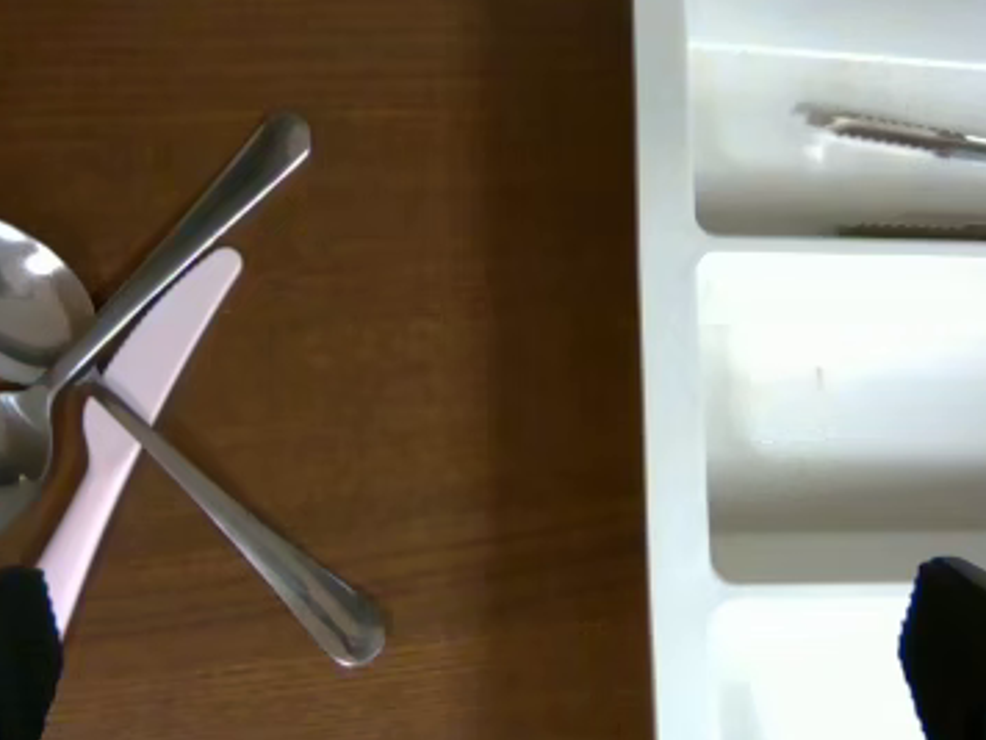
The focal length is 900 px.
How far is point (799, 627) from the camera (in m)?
0.301
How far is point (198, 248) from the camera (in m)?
0.302
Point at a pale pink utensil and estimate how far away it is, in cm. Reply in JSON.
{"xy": [148, 361], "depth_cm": 29.1}
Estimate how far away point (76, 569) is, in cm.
27.4
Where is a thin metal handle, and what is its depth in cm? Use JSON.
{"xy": [333, 611], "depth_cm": 28.4}
